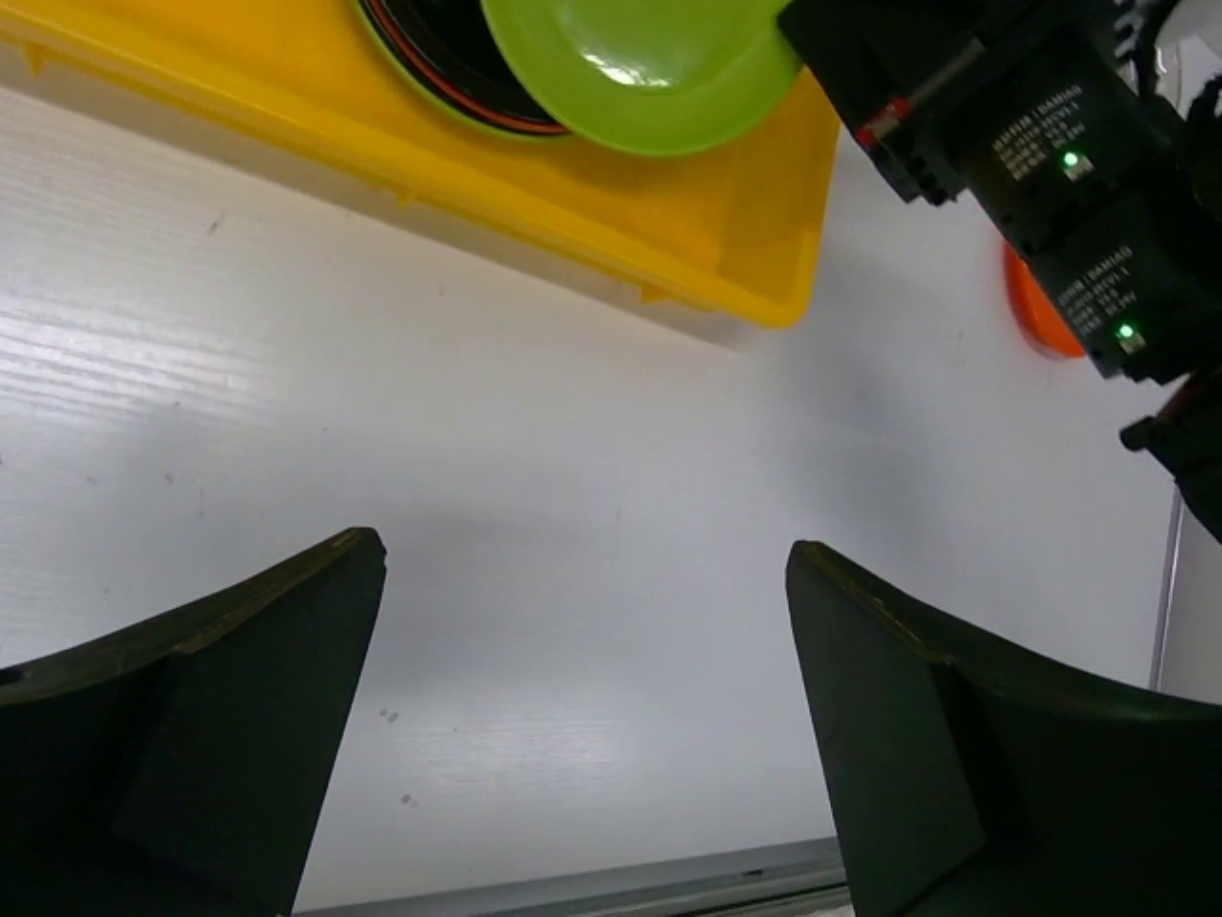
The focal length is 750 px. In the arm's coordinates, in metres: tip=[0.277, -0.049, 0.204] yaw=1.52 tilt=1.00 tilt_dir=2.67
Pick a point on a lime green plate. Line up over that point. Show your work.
Lime green plate: at (655, 77)
Where the gripper would land: (355, 501)
Error right in the image ≈ 0.107 m
Error up in the image ≈ 0.179 m
Image right, in the arm's axes = (cos(yaw), sin(yaw)) = (cos(1.52), sin(1.52)) = (0.051, 0.999)
Image up, in the arm's axes = (-sin(yaw), cos(yaw)) = (-0.999, 0.051)
Move = error right × image right + error up × image up = 0.107 × (0.051, 0.999) + 0.179 × (-0.999, 0.051) = (-0.173, 0.116) m
New position = tip + move = (0.277, -0.049) + (-0.173, 0.116) = (0.104, 0.067) m
Distance to move = √((-0.173)² + 0.116²) = 0.208 m
Lined up already (within 0.02 m)? 0.208 ≥ 0.02, so no
